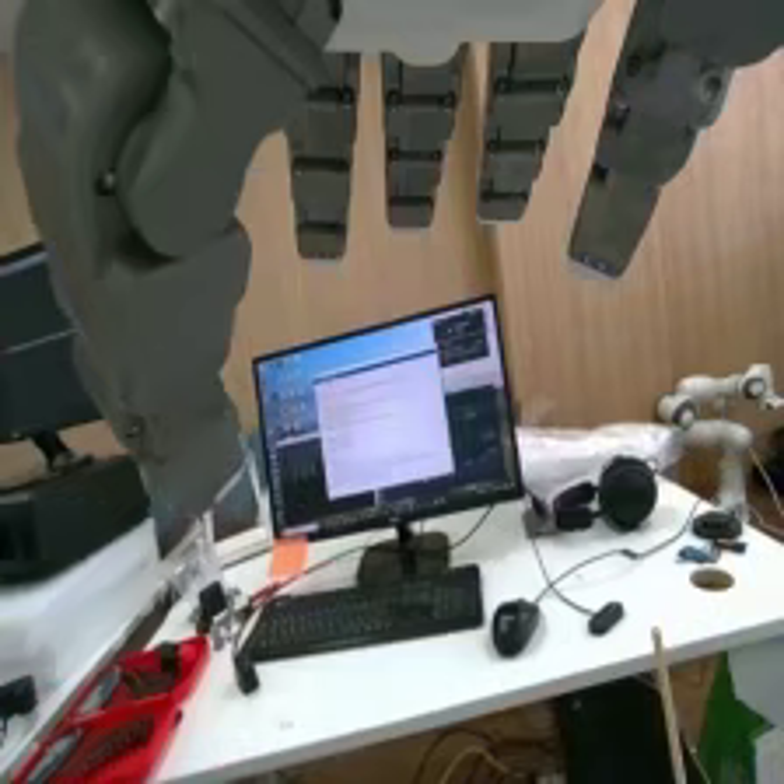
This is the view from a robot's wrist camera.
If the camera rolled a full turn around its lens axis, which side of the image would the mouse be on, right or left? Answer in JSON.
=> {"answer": "right"}
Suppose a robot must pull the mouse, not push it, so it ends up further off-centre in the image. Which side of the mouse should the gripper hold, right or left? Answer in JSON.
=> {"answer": "right"}
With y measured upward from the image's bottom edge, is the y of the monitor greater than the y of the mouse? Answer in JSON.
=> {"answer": "yes"}
